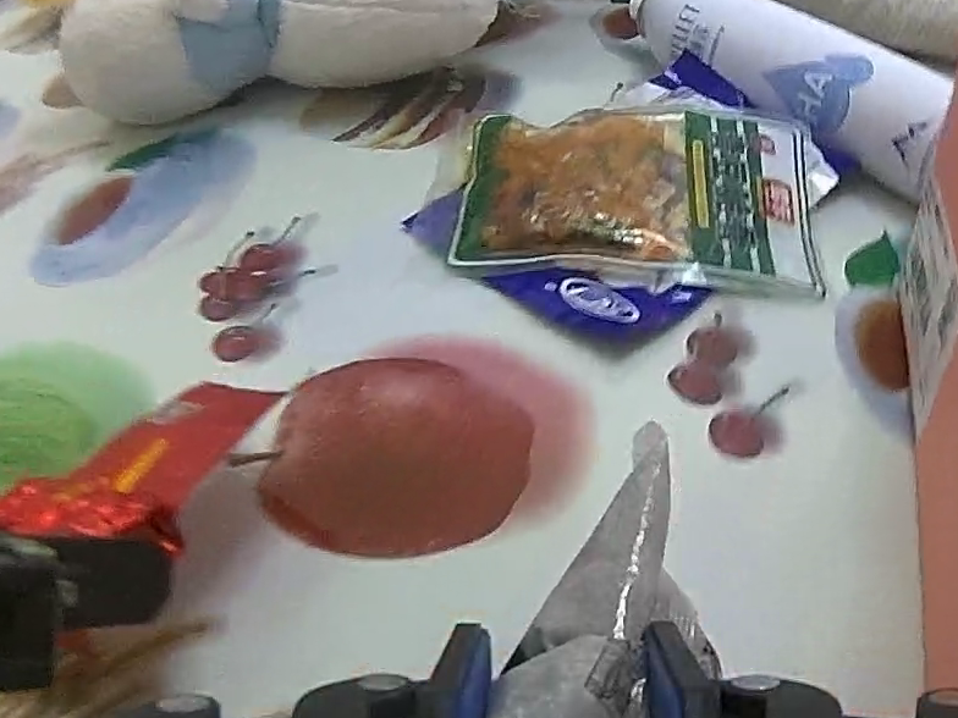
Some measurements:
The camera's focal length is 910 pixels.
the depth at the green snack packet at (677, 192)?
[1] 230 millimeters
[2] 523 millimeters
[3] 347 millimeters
[3]
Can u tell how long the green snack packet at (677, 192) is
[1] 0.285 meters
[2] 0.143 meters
[2]
